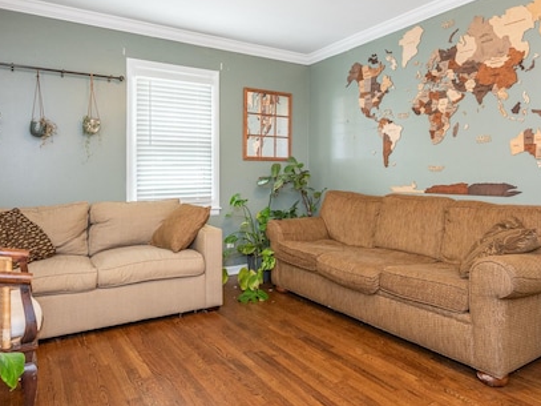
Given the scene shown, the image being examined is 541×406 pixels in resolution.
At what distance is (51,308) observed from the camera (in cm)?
290

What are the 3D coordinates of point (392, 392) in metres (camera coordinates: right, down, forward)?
(0.66, 1.01, 2.13)

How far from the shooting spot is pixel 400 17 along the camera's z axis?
147 inches

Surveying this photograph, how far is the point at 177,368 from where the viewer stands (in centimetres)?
248

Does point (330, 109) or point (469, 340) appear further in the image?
point (330, 109)

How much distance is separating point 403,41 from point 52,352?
12.5 ft

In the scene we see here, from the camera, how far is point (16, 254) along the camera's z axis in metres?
2.38

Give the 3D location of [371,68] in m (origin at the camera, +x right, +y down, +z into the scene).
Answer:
(1.07, -1.41, 4.16)

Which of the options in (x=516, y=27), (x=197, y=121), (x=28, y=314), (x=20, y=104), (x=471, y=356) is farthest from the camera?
(x=197, y=121)

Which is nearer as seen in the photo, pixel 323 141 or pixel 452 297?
pixel 452 297

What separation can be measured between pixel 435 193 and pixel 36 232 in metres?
3.30

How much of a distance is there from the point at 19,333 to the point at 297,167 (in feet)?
11.6

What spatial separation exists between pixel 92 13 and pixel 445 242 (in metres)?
3.71

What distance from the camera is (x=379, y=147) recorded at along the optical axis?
4.11m

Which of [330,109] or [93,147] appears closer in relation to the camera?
[93,147]

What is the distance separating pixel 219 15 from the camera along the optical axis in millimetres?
3799

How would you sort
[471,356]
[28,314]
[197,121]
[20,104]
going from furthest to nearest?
[197,121]
[20,104]
[471,356]
[28,314]

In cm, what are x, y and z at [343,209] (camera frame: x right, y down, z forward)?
(75, 7, 404)

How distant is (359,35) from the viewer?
13.8ft

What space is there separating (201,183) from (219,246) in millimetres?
1222

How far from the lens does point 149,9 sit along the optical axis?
373cm

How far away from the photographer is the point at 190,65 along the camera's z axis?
436cm

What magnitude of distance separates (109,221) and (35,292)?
3.07 ft
